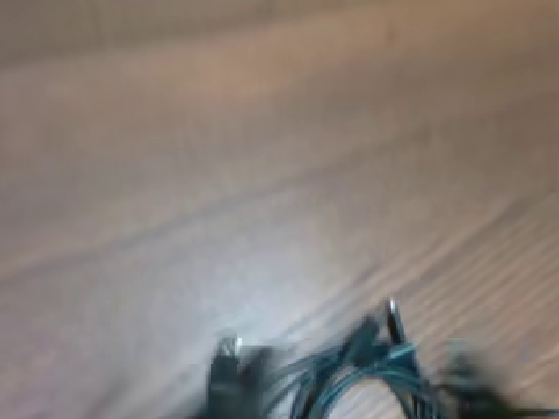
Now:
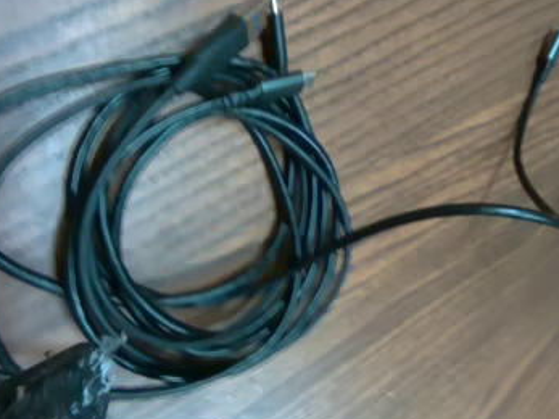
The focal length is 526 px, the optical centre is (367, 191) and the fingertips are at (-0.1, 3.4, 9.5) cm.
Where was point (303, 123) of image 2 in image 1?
[420, 375]
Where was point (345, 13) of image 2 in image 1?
[439, 298]
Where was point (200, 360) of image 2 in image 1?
out of view
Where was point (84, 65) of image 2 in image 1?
[296, 359]
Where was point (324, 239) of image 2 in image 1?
out of view
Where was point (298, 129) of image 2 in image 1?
[418, 380]
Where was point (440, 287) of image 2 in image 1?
out of view
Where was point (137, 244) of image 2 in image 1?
out of view
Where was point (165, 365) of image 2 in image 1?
out of view
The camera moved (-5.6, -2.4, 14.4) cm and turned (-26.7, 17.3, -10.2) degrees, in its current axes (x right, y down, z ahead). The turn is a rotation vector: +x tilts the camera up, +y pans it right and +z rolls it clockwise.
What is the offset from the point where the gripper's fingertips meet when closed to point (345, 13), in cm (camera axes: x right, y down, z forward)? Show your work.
Same point in image 1: (439, 298)
Lens distortion: small
Corrected for the turn = (439, 298) rotated by (26.7, -17.3, 10.2) degrees = (279, 44)
Shift in x = 279 - 345 = -66 px
Pixels from centre = 279 - 367 = -88 px
Depth = (focal length × move right - pixels from centre × move ahead) / shift = (526 × (-5.6) - (-88) × 14.4) / (-66) = (-2945.6 - (-1267.2)) / (-66) = -1678.4 / (-66) = 25.4 cm
Right of the camera = (x - centre x) × depth / focal length = (345 - 367) × 25.4 / 526 = -1.1 cm
Down from the camera = (y - centre y) × depth / focal length = (13 - 191) × 25.4 / 526 = -8.6 cm
From the fingertips = (right, down, depth) - fingertips = (-1.1, -8.6, 25.4) - (-0.1, 3.4, 9.5) = (-1.0, -12.0, 15.9) cm
Would closing now pinch that exact spot? no
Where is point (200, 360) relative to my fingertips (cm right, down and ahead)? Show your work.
Same point in image 1: out of view, so can't triangulate
Estimated depth ≈ 21.6 cm
Right of the camera = (x - centre x) × depth / focal length = (200 - 367) × 21.6 / 526 = -6.9 cm
Down from the camera = (y - centre y) × depth / focal length = (360 - 191) × 21.6 / 526 = 6.9 cm
From the fingertips = (right, down, depth) - fingertips = (-6.9, 6.9, 21.6) - (-0.1, 3.4, 9.5) = (-6.8, 3.5, 12.1) cm
Would closing now pinch that exact spot? no
